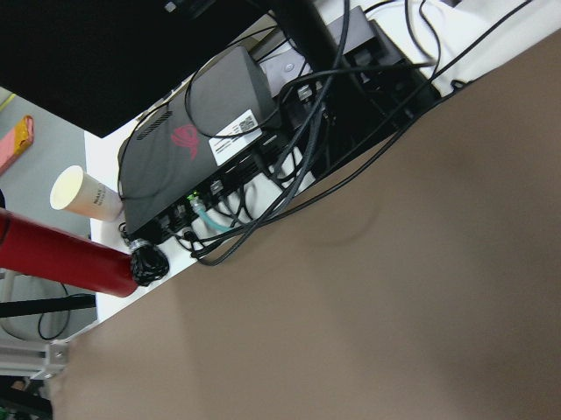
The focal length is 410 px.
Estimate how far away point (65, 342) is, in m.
0.494
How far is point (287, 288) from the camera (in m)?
0.379
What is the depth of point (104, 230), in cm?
71.5
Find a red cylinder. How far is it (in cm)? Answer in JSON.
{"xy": [38, 249], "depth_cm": 49.8}
